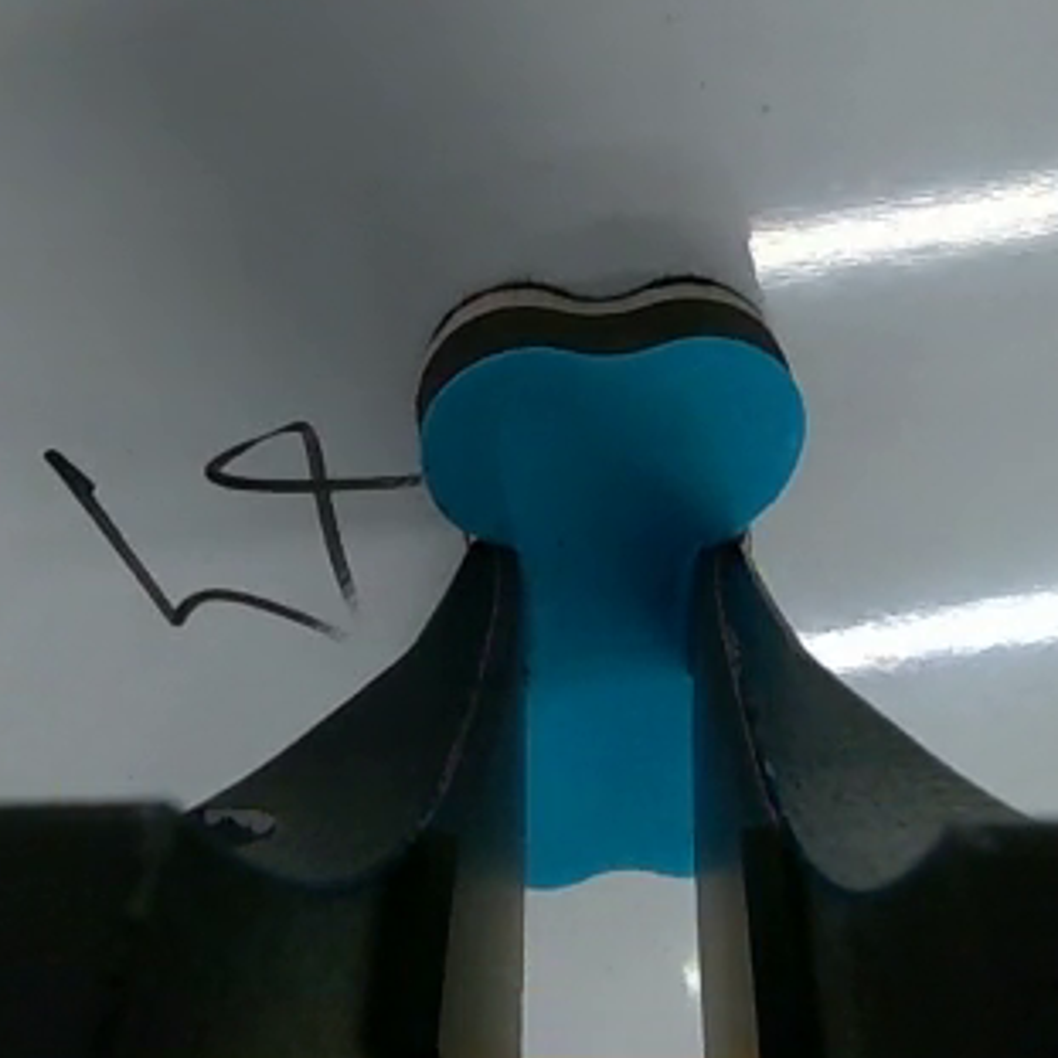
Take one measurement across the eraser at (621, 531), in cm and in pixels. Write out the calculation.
Physical span ≈ 6.5 cm
Edge pixels: (600, 299), (652, 871)
Span in the image = √((652 − 600)² + (871 − 299)²) = 574 px
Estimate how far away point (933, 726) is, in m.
0.181
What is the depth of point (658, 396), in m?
0.131
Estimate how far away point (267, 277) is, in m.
0.145
